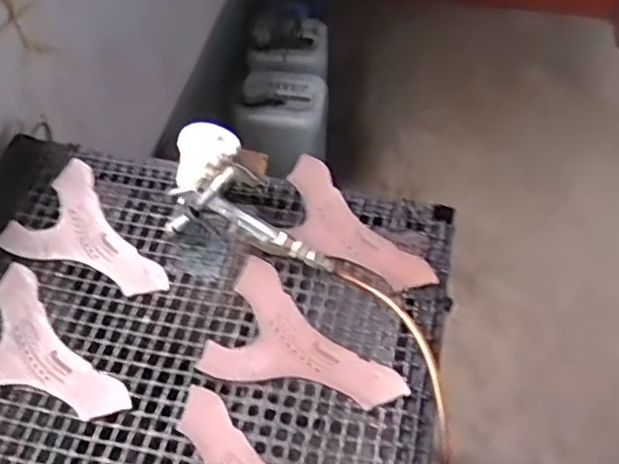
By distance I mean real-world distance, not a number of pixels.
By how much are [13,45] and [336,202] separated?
506 mm

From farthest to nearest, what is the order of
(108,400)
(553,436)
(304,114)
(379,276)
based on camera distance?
(304,114), (553,436), (379,276), (108,400)

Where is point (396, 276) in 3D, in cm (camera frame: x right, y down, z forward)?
(10.2, 5.2, 74.3)

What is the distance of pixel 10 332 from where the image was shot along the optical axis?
0.693 meters

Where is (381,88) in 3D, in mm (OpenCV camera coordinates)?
(215, -429, 1900)

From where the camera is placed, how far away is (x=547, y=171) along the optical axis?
1.823 meters

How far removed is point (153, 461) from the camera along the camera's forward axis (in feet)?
2.029

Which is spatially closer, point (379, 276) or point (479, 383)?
point (379, 276)

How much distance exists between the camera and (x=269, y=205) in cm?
80.6

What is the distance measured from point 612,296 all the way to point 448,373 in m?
0.524

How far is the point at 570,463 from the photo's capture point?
4.562 ft

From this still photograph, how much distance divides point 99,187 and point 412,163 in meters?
1.366

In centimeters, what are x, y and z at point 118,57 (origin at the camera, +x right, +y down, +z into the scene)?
(-34.6, -31.6, 113.5)

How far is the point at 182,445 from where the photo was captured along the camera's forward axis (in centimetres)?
62.7

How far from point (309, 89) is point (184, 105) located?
0.323m

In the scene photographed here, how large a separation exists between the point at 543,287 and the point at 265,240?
1.180 m

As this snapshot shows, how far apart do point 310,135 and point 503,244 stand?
0.600 metres

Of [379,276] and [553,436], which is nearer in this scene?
[379,276]

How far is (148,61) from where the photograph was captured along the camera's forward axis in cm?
130.0

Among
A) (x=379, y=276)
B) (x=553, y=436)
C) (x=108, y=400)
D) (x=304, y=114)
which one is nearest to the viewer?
(x=108, y=400)

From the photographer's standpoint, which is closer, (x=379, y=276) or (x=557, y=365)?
(x=379, y=276)

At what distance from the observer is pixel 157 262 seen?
0.754 meters

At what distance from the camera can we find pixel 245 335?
0.703 m
